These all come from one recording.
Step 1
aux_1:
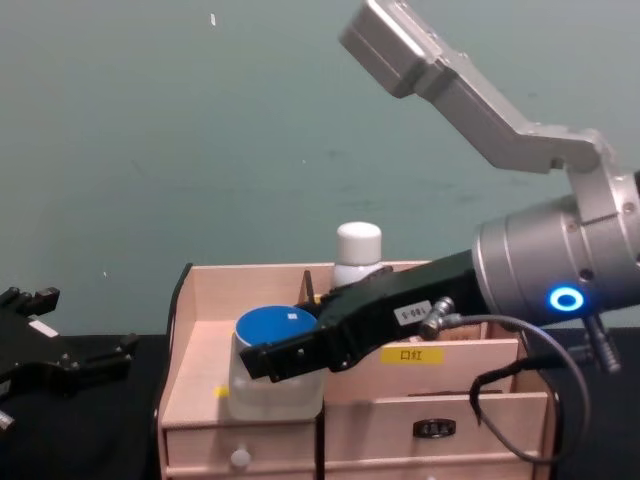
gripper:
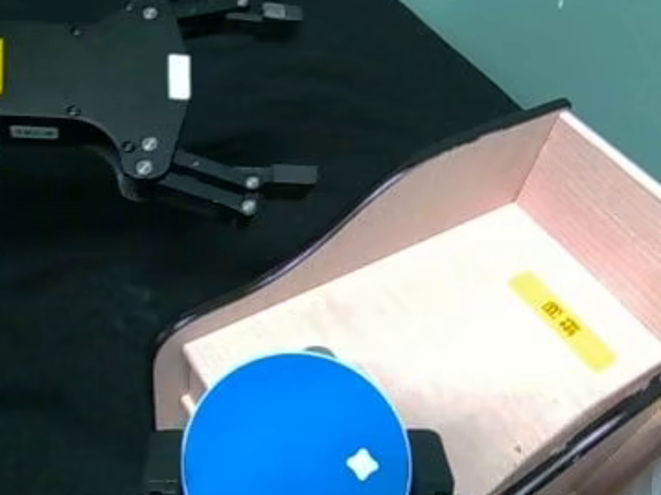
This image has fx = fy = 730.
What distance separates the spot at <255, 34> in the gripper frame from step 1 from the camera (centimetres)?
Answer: 32.0 cm
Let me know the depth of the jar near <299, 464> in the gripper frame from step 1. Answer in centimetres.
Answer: 14.8 cm
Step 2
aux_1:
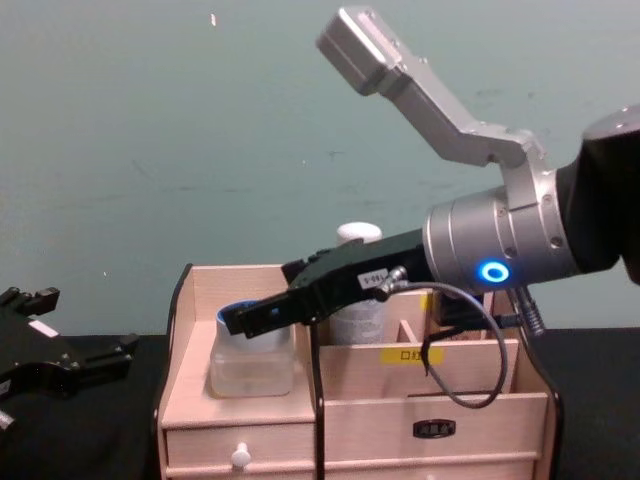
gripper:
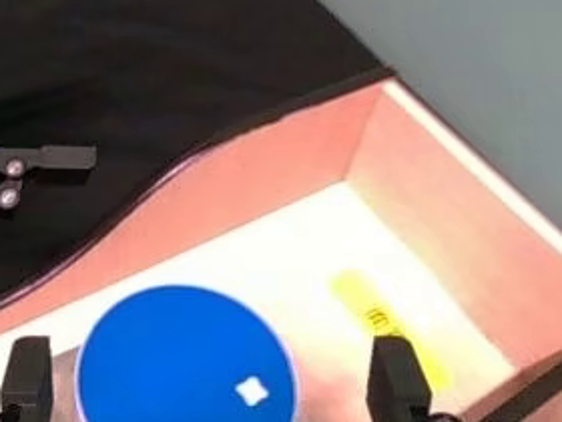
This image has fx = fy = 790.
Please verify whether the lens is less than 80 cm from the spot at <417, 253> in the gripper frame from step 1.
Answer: Yes
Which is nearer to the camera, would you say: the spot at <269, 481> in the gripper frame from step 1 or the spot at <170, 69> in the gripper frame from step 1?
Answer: The spot at <269, 481> in the gripper frame from step 1
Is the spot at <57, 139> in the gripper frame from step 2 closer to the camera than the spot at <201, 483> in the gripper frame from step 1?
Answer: No
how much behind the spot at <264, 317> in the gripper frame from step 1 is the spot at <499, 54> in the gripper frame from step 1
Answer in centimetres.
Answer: 27.9 cm
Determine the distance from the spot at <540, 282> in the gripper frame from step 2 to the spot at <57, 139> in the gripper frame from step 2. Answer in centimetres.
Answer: 25.9 cm
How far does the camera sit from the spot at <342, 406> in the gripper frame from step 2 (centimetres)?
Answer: 26.3 cm
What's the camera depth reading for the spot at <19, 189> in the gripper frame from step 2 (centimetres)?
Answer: 24.9 cm
